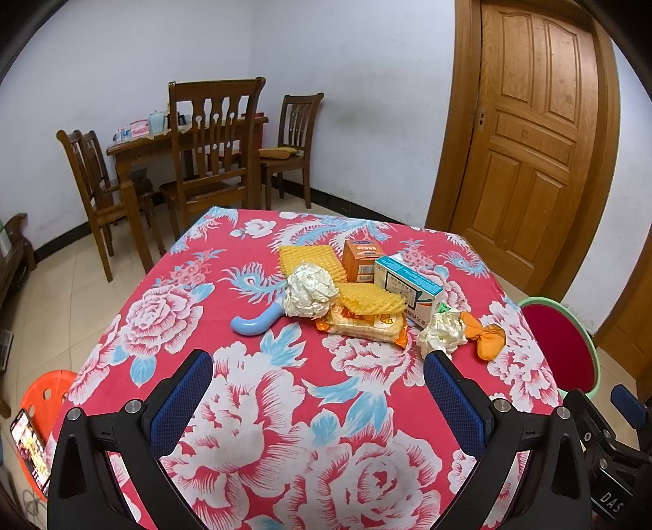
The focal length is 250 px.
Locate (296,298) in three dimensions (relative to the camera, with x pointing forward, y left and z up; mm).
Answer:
(240, 23, -18)

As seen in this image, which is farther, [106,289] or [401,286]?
[106,289]

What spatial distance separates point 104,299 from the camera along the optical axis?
1.024 metres

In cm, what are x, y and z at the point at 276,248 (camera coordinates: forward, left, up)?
(39.1, 7.0, 4.9)

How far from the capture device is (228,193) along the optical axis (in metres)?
1.064

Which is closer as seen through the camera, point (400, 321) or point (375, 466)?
point (375, 466)

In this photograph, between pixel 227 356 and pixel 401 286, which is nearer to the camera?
pixel 227 356

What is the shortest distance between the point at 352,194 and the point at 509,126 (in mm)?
1220

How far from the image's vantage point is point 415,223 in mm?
1492

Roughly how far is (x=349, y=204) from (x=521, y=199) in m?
1.219

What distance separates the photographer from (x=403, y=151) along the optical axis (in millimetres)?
1324

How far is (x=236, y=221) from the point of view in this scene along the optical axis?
1.517 feet

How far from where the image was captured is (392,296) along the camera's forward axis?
0.249 metres

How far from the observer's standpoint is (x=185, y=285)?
30.4cm

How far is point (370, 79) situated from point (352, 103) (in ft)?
0.728

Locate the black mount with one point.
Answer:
(611, 496)

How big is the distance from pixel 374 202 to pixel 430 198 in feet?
1.380

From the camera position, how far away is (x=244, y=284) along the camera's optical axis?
0.316 m
